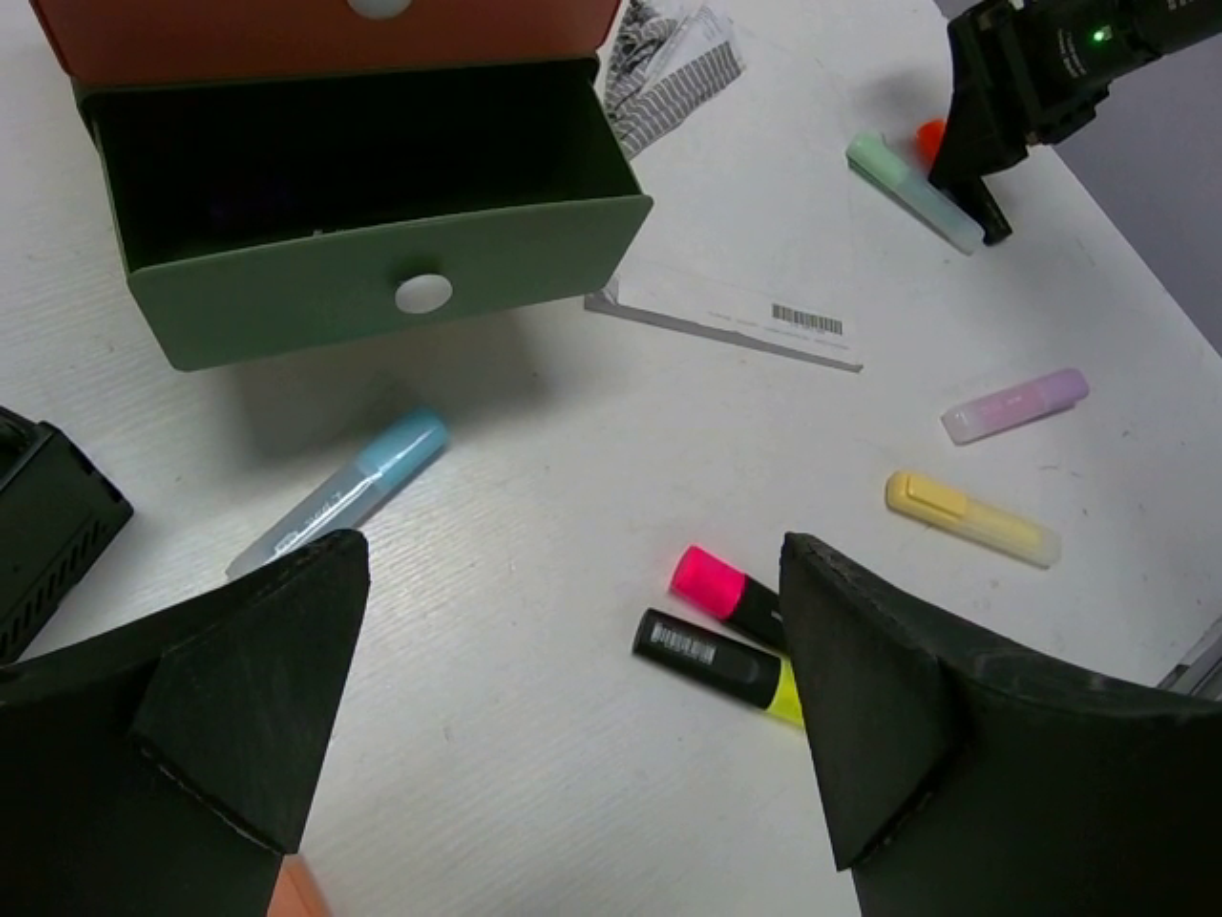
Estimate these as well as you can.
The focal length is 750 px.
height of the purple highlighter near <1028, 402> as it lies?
roughly 1.8 cm

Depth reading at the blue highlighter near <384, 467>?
roughly 35.2 cm

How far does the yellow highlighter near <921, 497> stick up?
roughly 1.6 cm

